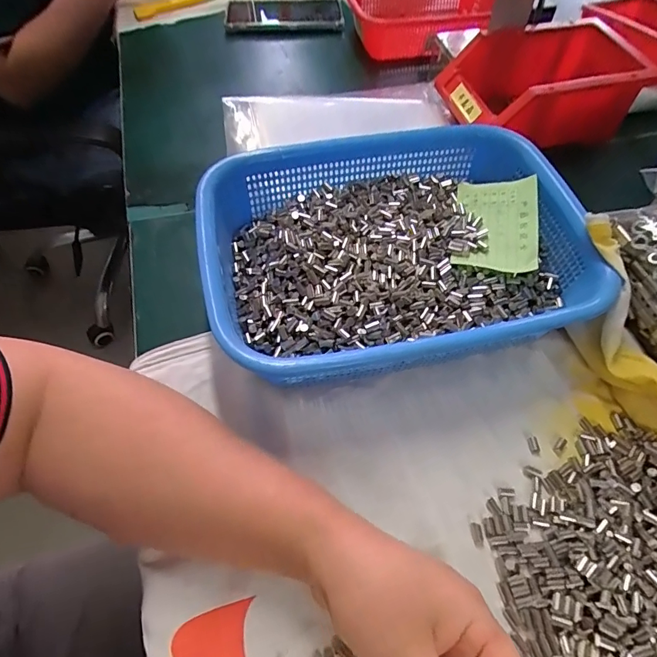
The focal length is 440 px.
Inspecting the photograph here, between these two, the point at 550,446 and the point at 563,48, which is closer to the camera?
the point at 550,446

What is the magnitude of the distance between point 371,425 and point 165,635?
0.17m

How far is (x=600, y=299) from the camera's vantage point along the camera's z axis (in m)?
0.30

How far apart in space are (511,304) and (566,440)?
0.346ft

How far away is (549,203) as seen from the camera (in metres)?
0.36

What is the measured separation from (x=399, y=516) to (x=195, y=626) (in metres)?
0.14

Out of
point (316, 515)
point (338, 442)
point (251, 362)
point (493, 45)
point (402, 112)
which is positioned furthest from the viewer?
point (402, 112)

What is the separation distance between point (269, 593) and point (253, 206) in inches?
11.74

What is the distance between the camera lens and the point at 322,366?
0.27 metres

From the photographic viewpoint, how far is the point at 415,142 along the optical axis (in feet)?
1.27

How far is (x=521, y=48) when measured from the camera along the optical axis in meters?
0.48

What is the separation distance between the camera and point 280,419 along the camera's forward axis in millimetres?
322

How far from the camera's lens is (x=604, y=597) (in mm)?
256

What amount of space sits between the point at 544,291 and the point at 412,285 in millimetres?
108

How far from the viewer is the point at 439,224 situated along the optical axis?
37.1 cm

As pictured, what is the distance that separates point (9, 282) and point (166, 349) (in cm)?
98.8

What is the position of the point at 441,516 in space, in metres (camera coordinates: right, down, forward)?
(0.074, 0.123, 0.289)

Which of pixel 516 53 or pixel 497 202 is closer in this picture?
pixel 497 202

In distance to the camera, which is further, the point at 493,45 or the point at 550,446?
the point at 493,45

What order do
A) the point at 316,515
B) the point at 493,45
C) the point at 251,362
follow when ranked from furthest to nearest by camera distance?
the point at 493,45 > the point at 251,362 > the point at 316,515

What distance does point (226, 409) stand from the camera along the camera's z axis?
0.33 metres

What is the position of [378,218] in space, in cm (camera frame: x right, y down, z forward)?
(4.2, -9.3, 37.3)

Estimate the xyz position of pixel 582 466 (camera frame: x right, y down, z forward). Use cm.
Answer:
(17.5, 9.5, 30.5)
